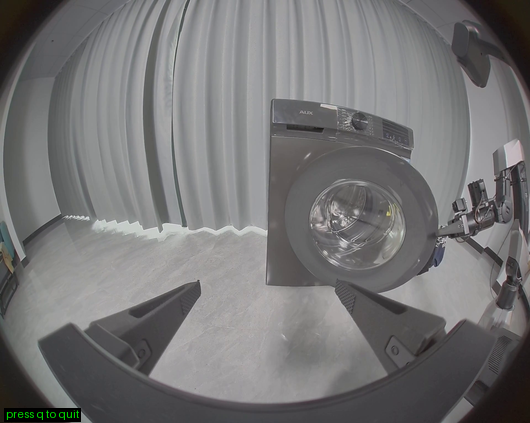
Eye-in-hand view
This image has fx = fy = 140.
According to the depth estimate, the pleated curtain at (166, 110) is 77.4 cm from the camera.
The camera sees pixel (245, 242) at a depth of 109.5 cm.
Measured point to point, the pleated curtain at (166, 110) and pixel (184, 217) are 88.7 cm apart.
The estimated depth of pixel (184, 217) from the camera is 117.8 cm.
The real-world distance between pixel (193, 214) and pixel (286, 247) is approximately 89.5 cm.
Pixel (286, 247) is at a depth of 59.3 cm.
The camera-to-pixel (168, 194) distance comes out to 105.3 cm.
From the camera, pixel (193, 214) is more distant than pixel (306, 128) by 72.7 cm.
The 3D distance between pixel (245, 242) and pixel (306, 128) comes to 89.8 cm.
